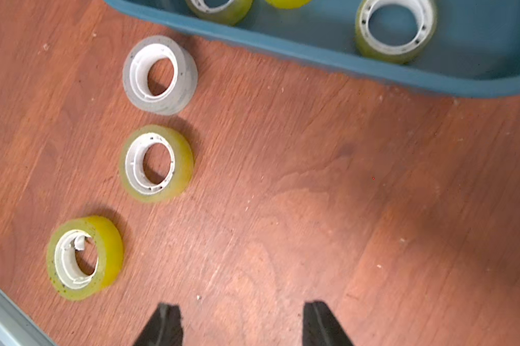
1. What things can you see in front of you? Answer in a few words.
tape rolls, blue tray, wooden surface, gripper fingers
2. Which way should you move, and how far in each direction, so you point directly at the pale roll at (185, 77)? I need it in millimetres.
left: 41, then up: 18
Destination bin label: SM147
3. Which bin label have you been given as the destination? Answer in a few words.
SM147
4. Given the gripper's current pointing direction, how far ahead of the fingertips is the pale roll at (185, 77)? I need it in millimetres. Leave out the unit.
147
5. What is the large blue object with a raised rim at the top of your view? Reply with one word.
tray
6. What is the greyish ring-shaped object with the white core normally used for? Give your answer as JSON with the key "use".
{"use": "sticking things together"}
